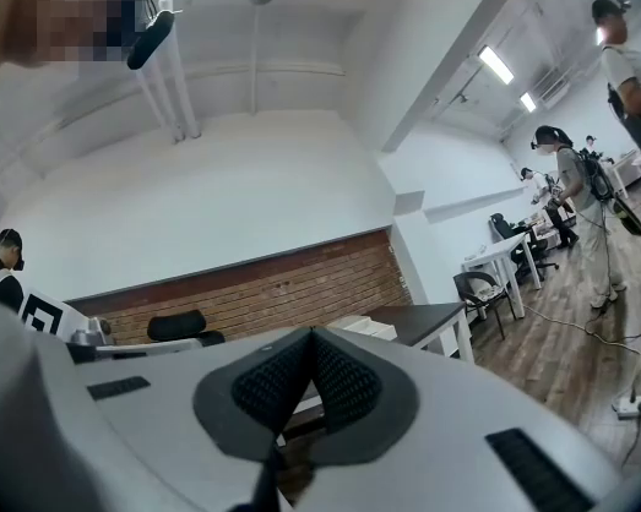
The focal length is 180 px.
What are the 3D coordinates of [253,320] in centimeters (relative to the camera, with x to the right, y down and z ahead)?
(-50.3, 49.3, 132.8)

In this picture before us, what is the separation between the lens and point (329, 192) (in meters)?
1.615

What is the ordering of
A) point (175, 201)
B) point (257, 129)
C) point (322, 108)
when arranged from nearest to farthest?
1. point (175, 201)
2. point (257, 129)
3. point (322, 108)

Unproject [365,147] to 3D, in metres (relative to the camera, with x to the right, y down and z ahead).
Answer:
(0.503, -1.168, 1.770)

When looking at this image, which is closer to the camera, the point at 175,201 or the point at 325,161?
the point at 175,201

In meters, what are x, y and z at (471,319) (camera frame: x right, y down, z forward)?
(1.810, 0.804, 1.861)

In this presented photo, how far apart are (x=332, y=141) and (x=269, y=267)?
152.0cm

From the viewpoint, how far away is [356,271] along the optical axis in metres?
1.644

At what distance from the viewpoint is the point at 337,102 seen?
1917mm

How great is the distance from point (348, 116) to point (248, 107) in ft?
3.962

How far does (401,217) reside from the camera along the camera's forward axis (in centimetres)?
169.5

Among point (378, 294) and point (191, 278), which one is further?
point (378, 294)

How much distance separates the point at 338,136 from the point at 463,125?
3.385m

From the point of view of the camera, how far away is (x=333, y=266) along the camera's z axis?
63.11 inches

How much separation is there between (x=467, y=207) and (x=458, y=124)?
210.4cm

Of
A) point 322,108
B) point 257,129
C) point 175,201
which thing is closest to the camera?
point 175,201

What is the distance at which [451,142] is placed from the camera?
2610 millimetres

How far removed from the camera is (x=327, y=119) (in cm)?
192.0

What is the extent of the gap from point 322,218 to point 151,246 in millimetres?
1402

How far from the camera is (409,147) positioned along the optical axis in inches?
85.68

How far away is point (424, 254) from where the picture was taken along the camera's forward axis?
5.424 ft

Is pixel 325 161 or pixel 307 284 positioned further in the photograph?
pixel 325 161

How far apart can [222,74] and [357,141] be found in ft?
5.361
